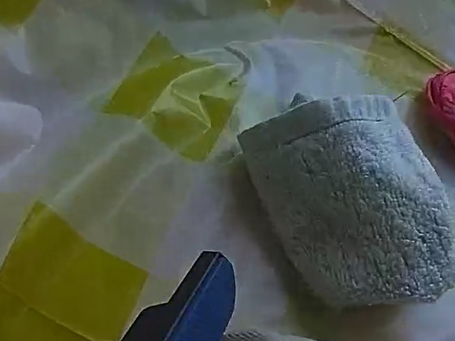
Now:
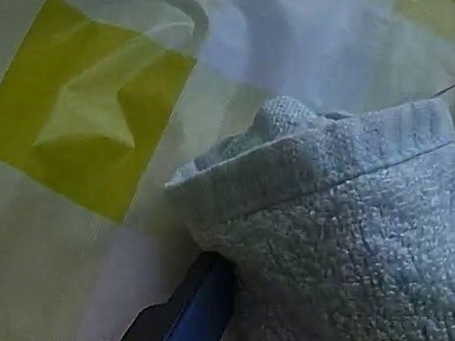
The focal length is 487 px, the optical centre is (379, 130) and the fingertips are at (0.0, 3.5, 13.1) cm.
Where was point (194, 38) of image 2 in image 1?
[244, 73]
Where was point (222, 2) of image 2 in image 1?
[258, 55]
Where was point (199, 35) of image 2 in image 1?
[246, 72]
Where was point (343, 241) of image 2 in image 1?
[342, 149]
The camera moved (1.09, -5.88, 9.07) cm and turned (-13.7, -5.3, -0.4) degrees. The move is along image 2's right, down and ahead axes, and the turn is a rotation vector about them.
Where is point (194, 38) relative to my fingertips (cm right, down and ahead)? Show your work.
Match in image 1: (244, 73)
Lens distortion: noticeable, but triangulation still works here
Corrected for the turn = (244, 73) rotated by (13.7, 5.3, 0.4) degrees = (286, -49)
Shift in x = 286 - 194 = 92 px
Pixels from centre = 286 - 379 = -93 px
Depth = (focal length · move right - pixels from centre · move ahead) / shift = (487 · 1.09 - (-93) · 9.07) / 92 = (530.83 - (-843.51)) / 92 = 1374.34 / 92 = 14.9 cm
Right of the camera ≈ -6.1 cm
Down from the camera ≈ -3.0 cm
Offset = (right, down, depth) - fingertips = (-6.1, -3.0, 14.9) - (0.0, 3.5, 13.1) = (-6.1, -6.5, 1.8) cm
If I closed now, would that point be between the fingertips? no
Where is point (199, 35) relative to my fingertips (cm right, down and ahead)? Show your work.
Match in image 1: (246, 72)
Lens distortion: noticeable, but triangulation still works here
Corrected for the turn = (246, 72) rotated by (13.7, 5.3, 0.4) degrees = (288, -50)
Shift in x = 288 - 199 = 89 px
Pixels from centre = 288 - 379 = -91 px
Depth = (focal length · move right - pixels from centre · move ahead) / shift = (487 · 1.09 - (-91) · 9.07) / 89 = (530.83 - (-825.37)) / 89 = 1356.2 / 89 = 15.2 cm
Right of the camera ≈ -6.0 cm
Down from the camera ≈ -3.2 cm
Offset = (right, down, depth) - fingertips = (-6.0, -3.2, 15.2) - (0.0, 3.5, 13.1) = (-6.0, -6.7, 2.1) cm
If I closed now, would that point be between the fingertips? no
